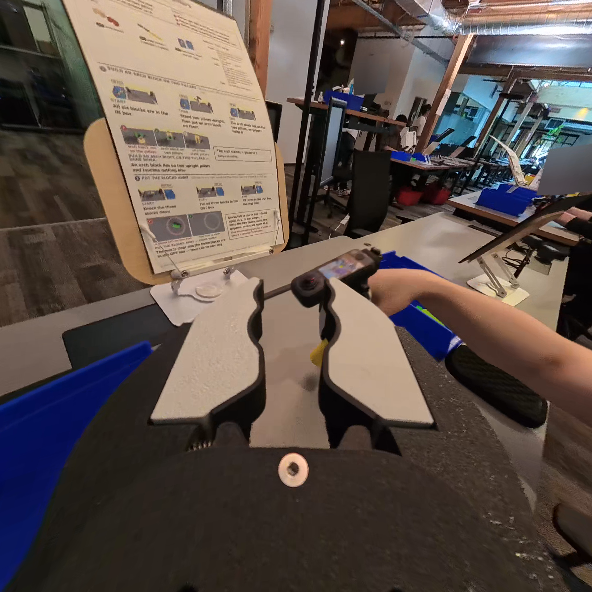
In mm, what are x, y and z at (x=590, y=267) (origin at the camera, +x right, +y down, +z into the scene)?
(1791, -175, 1508)

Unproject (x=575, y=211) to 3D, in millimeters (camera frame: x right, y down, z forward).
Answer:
(1784, -540, 1584)

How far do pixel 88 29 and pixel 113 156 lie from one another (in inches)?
5.92

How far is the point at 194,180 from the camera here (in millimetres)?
415

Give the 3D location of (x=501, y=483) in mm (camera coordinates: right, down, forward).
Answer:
(43, 39, 52)

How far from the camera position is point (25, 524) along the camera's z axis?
25.9 cm

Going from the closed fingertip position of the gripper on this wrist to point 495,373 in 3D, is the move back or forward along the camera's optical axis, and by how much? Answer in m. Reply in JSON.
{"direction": "forward", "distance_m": 0.389}

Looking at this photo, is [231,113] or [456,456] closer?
[456,456]

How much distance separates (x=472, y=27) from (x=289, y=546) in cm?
692.8

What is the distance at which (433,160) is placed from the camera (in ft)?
14.719

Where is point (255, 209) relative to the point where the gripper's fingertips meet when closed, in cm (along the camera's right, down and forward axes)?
(-8.1, -17.0, 36.3)

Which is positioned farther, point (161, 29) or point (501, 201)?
point (501, 201)

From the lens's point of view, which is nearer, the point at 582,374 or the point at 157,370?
the point at 157,370

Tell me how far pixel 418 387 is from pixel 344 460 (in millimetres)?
33

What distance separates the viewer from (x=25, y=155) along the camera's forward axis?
3.441m

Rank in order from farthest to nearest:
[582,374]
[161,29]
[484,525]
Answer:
[161,29]
[582,374]
[484,525]

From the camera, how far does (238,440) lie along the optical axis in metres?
0.057

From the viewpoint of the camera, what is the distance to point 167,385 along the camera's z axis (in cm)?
7.0

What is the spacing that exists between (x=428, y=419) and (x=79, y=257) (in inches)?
93.94

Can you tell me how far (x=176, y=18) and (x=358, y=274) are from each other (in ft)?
1.641

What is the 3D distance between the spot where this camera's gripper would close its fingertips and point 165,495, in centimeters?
11.1

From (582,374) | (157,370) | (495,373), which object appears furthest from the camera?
(495,373)

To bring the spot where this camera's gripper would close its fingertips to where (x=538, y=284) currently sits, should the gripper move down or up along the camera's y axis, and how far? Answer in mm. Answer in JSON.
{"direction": "up", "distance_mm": 44}

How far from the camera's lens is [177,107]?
0.382m

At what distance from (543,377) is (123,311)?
28.09 inches

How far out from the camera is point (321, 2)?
1497 mm

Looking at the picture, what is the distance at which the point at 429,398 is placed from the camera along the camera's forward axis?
0.223ft
